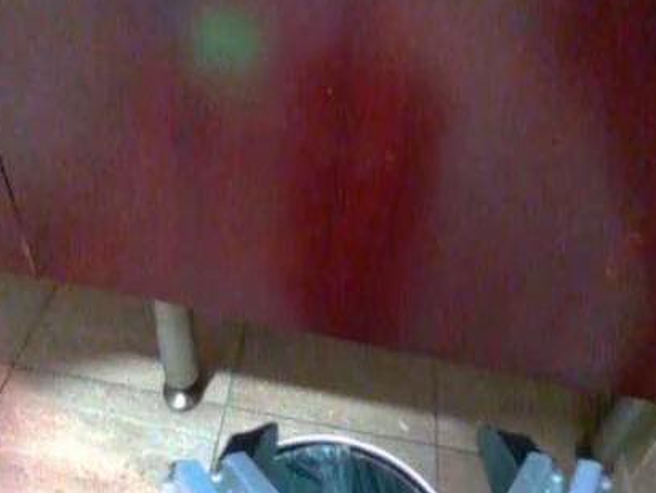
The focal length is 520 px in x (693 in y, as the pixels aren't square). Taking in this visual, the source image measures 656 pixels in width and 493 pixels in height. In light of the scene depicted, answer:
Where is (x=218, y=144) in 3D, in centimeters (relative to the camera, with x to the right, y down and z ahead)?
(-9.7, -6.7, 46.9)

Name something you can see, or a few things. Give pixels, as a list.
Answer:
- dark trash bin (351, 463)

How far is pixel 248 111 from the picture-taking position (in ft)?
1.468

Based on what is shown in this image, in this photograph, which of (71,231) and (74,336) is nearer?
(71,231)

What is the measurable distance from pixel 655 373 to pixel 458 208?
28.1 centimetres

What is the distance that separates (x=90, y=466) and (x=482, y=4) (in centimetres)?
63.7

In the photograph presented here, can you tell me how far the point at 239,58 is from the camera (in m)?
0.423

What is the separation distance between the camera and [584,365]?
55.3 centimetres

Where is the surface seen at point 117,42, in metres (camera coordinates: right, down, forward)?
(-0.169, -0.122, 0.430)

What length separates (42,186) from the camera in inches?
20.45

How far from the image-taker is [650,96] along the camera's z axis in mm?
392

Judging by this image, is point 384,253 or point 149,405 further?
point 149,405

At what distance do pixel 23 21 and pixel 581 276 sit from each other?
1.690ft

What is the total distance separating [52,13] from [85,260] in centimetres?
20.8

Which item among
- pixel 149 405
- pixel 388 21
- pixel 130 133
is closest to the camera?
pixel 388 21

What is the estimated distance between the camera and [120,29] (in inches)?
16.71

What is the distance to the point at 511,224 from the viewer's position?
1.539 ft

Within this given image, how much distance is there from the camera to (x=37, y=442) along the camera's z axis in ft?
2.320
